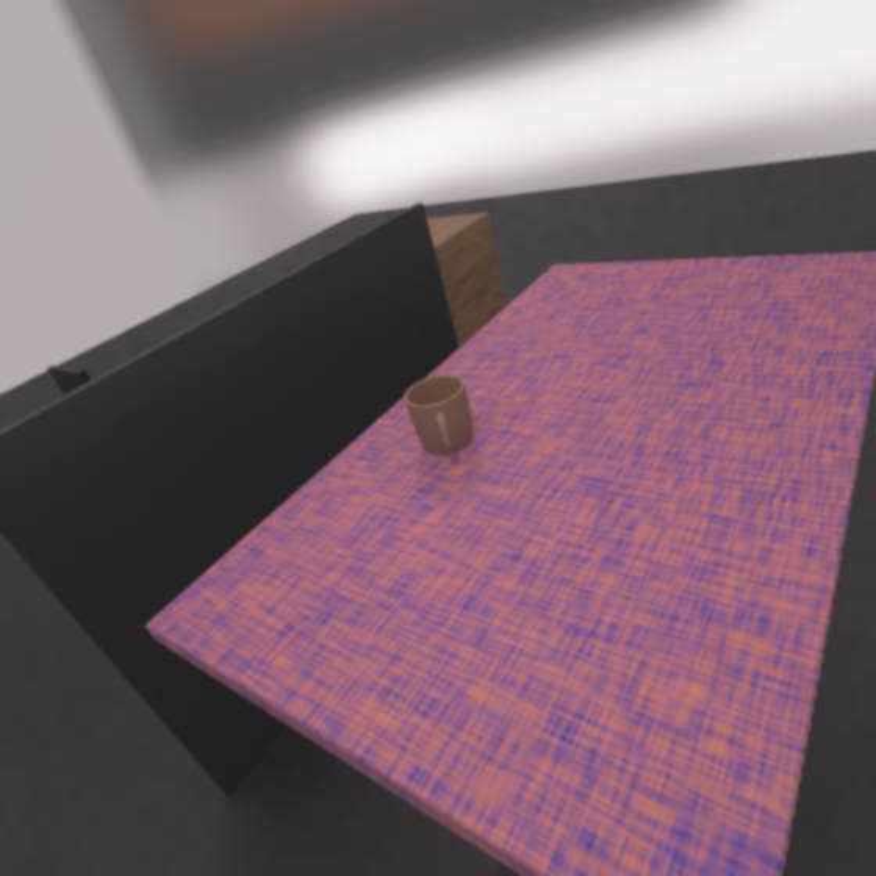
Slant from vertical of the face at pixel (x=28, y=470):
0°
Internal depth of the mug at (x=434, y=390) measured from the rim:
7.7 centimetres
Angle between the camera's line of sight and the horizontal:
31°
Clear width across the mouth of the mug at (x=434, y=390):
7.6 centimetres
